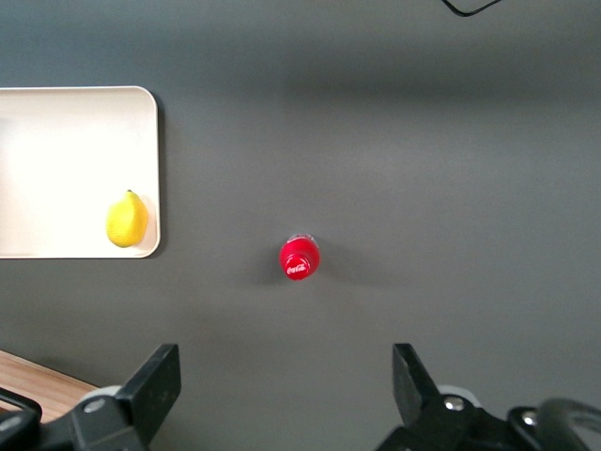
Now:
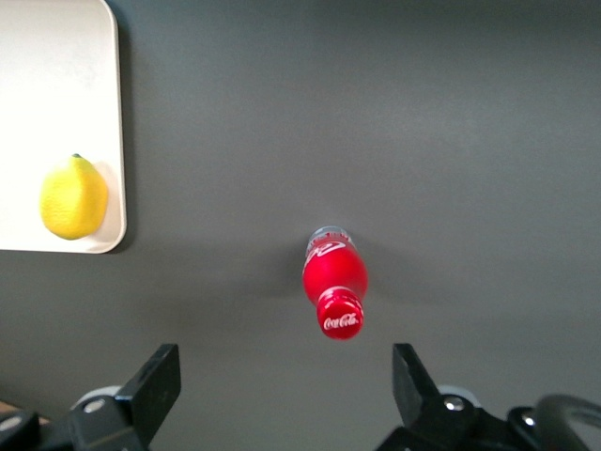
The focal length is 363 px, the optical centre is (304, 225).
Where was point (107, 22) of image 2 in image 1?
[150, 105]
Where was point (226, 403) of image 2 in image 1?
[231, 367]
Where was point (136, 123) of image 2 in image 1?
[168, 168]
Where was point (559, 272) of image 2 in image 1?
[461, 258]
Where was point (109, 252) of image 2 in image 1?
[148, 257]
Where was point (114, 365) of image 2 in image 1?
[149, 341]
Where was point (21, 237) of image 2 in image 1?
[86, 249]
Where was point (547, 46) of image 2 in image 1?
[434, 110]
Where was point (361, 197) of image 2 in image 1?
[321, 212]
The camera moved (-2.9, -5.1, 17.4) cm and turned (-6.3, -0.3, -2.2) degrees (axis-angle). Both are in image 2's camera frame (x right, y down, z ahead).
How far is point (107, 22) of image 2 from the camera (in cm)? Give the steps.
Match in image 1: (150, 105)
Lens distortion: small
Without the rotation = (150, 105) rotated by (6.3, 0.3, 2.2) degrees = (151, 53)
Parallax in x = 151 - 107 = 44 px
Pixels from centre = 151 - 304 = -153 px
Depth = (focal length · move right - pixels from centre · move ahead) / parallax = (363 · (-2.9) - (-153) · 17.4) / 44 = (-1052.7 - (-2662.2)) / 44 = 1609.5 / 44 = 36.6 cm
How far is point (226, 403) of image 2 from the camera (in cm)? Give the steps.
Match in image 1: (231, 367)
Lens distortion: small
Without the rotation = (231, 367) rotated by (6.3, 0.3, 2.2) degrees = (231, 320)
Parallax in y = 320 - 403 = -83 px
Pixels from centre = 320 - 225 = 95 px
Depth = (focal length · move down - pixels from centre · move ahead) / parallax = (363 · (-5.1) - 95 · 17.4) / (-83) = (-1851.3 - 1653) / (-83) = -3504.3 / (-83) = 42.2 cm
